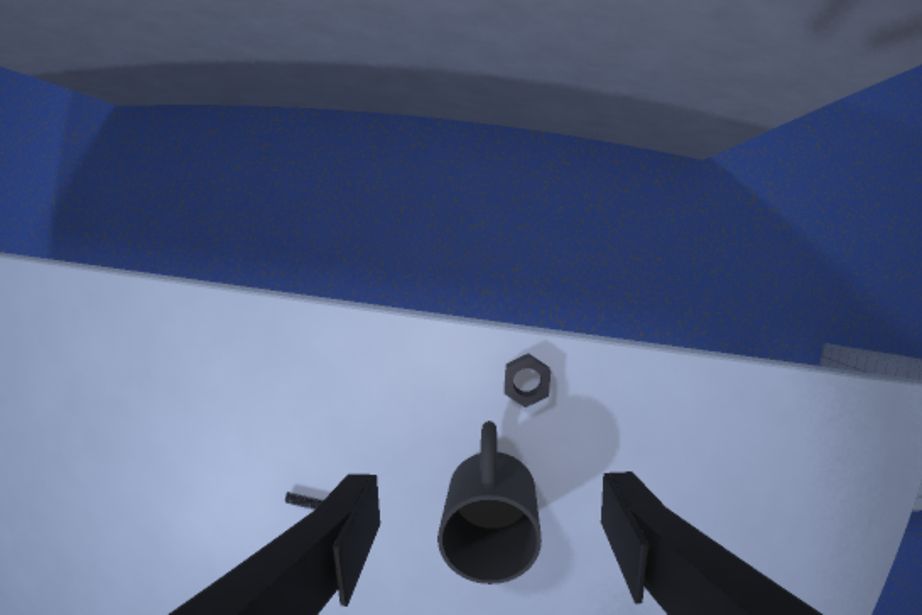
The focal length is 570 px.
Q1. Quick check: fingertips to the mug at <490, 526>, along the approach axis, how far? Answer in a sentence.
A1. The fingertips would draw level with the mug at <490, 526> after a forward move of 11.3 inches.

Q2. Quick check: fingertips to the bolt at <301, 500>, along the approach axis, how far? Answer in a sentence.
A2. The fingertips would draw level with the bolt at <301, 500> after a forward move of 11.2 inches.

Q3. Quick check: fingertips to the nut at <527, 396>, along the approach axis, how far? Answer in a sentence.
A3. The fingertips would draw level with the nut at <527, 396> after a forward move of 10.8 inches.

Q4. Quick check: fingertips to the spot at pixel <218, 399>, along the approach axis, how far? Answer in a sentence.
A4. The fingertips would draw level with the spot at pixel <218, 399> after a forward move of 11.7 inches.

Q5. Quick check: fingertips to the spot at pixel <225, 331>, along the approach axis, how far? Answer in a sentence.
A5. The fingertips would draw level with the spot at pixel <225, 331> after a forward move of 11.6 inches.

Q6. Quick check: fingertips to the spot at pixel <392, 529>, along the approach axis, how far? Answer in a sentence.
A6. The fingertips would draw level with the spot at pixel <392, 529> after a forward move of 11.6 inches.

